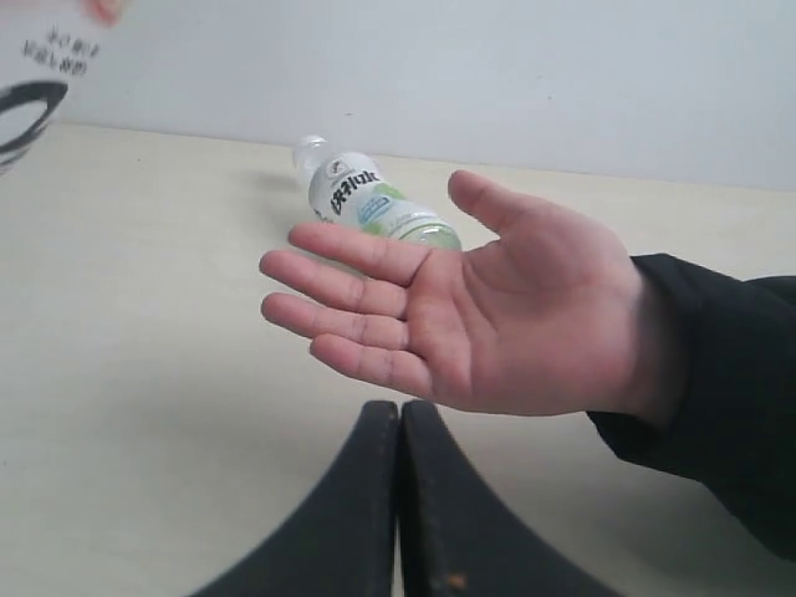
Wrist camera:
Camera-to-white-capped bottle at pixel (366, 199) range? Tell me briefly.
It's about 0.428 meters away.
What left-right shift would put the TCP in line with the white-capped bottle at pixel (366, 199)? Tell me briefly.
Close to 0.019 meters left.
